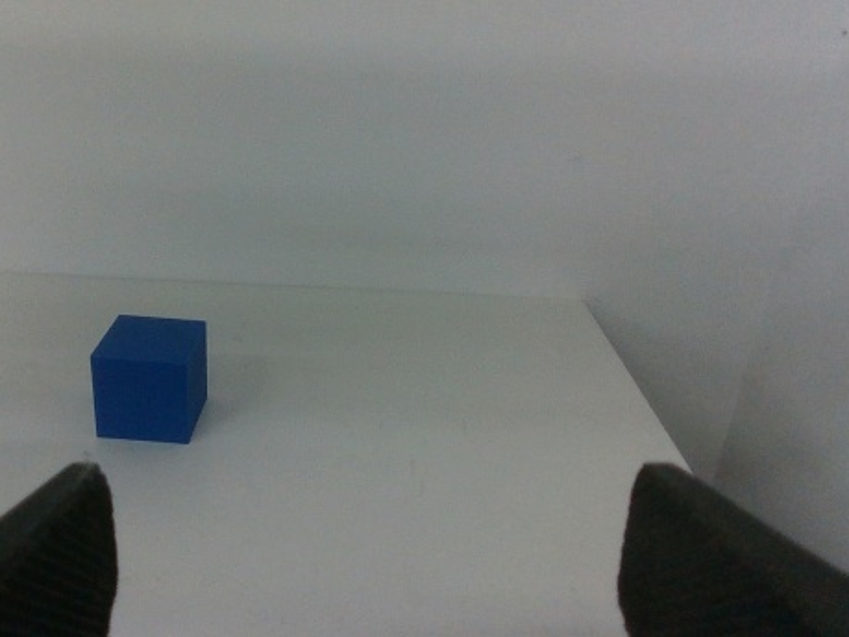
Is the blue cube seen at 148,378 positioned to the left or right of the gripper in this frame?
left
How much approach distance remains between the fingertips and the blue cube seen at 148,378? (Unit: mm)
roughly 294 mm
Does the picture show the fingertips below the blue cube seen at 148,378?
yes
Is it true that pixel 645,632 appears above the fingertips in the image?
no
